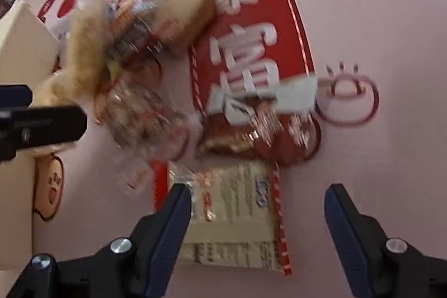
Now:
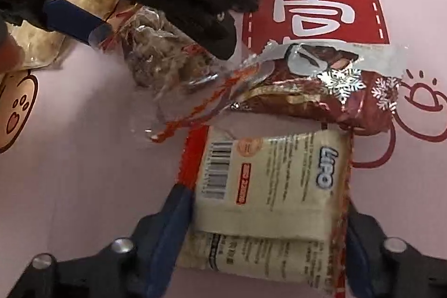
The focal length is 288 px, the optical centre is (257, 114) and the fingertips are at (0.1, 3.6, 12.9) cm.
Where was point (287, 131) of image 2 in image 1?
[231, 166]
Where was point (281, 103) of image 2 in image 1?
[226, 148]
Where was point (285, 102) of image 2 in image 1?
[229, 147]
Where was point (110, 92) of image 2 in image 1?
[110, 157]
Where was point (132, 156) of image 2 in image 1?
[131, 202]
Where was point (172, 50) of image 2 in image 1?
[131, 122]
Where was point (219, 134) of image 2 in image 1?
[182, 170]
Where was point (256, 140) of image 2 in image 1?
[209, 174]
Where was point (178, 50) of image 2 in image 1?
[136, 120]
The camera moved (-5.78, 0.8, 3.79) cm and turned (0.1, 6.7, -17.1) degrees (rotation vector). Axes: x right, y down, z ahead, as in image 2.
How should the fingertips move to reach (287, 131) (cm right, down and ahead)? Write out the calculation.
Match in image 1: (231, 166)
Lens distortion: small
Without the rotation = (231, 166) rotated by (-0.1, -6.7, 17.1) degrees = (182, 152)
Parallax in x = 182 - 287 = -105 px
Pixels from centre = 182 - 257 = -75 px
Depth = (focal length × move right - pixels from centre × move ahead) / parallax = (288 × (-5.78) - (-75) × 3.79) / (-105) = (-1664.64 - (-284.25)) / (-105) = -1380.39 / (-105) = 13.1 cm
Right of the camera = (x - centre x) × depth / focal length = (287 - 257) × 13.1 / 288 = 1.4 cm
Down from the camera = (y - centre y) × depth / focal length = (131 - 114) × 13.1 / 288 = 0.8 cm
Offset = (right, down, depth) - fingertips = (1.4, 0.8, 13.1) - (0.1, 3.6, 12.9) = (1.3, -2.8, 0.2) cm
Between the fingers? no
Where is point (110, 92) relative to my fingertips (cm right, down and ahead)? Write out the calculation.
Match in image 1: (110, 157)
Lens distortion: too large to triangulate
Estimated depth ≈ 15.7 cm
Right of the camera ≈ -8.9 cm
Down from the camera ≈ -1.3 cm
Offset = (right, down, depth) - fingertips = (-8.9, -1.3, 15.7) - (0.1, 3.6, 12.9) = (-9.0, -4.9, 2.8) cm
Between the fingers? no
